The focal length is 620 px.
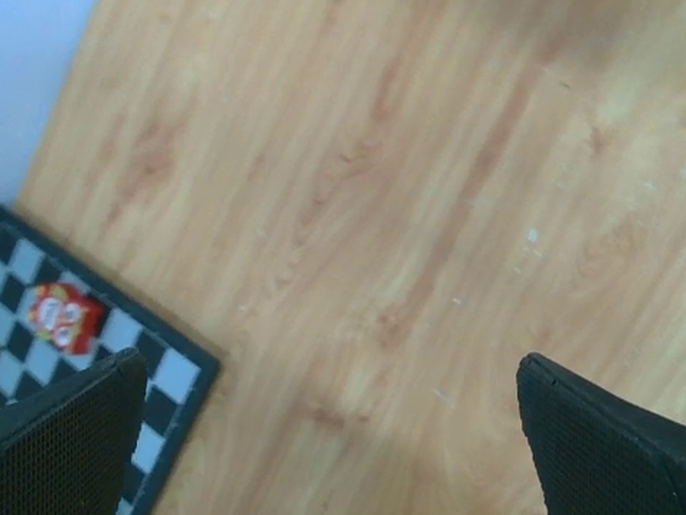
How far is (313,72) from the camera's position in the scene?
518 mm

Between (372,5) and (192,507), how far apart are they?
446 millimetres

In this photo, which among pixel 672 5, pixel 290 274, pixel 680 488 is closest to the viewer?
pixel 680 488

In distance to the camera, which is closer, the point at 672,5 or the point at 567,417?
the point at 567,417

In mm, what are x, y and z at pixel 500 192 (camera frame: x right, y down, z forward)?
(112, -46, 447)

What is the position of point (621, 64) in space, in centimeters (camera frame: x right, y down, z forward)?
(18.6, -12.9, 42.3)

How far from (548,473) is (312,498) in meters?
0.40

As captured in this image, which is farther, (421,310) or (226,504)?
(226,504)

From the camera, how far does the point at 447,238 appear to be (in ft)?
1.51

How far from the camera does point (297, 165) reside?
51.7 cm

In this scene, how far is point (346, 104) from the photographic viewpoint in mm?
503

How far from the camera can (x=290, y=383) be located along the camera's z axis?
19.79 inches

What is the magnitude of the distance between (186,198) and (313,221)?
131 millimetres

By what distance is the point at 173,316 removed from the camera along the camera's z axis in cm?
55.5

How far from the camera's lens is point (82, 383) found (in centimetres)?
11.3

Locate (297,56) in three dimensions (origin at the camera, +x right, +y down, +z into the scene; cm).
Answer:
(-3.8, -16.7, 52.6)

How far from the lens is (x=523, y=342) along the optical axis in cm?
43.2

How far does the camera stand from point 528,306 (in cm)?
43.3

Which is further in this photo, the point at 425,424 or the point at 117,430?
the point at 425,424

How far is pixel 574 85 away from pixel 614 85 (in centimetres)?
2.6

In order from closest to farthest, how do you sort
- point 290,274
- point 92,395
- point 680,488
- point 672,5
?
1. point 680,488
2. point 92,395
3. point 672,5
4. point 290,274

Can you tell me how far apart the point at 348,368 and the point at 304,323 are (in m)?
0.05

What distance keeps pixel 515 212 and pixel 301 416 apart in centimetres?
22.8
